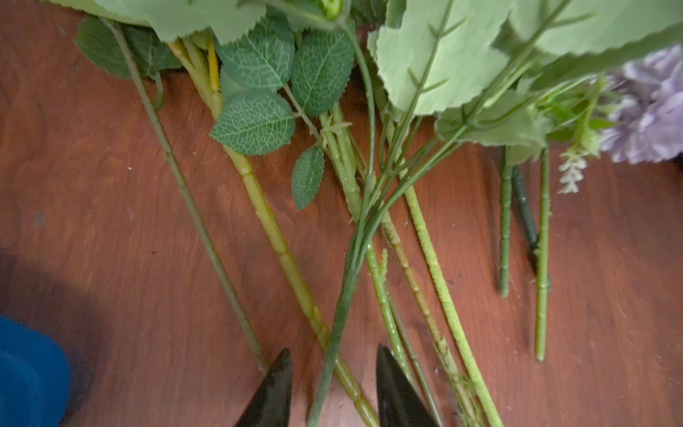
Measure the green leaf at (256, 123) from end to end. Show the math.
True size ≈ 3.2 cm
Edges: (241, 153), (272, 93)
Size in the image = √((272 − 241)² + (153 − 93)²) = 68 px
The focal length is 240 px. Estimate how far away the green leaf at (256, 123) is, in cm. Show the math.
Depth = focal length × true size / size in the image = 240 × 3.2 / 68 = 11.3 cm
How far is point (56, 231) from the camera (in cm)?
12.5
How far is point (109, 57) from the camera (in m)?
0.129
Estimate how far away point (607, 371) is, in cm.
16.0
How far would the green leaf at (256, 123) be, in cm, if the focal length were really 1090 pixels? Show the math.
Depth = focal length × true size / size in the image = 1090 × 3.2 / 68 = 51.3 cm
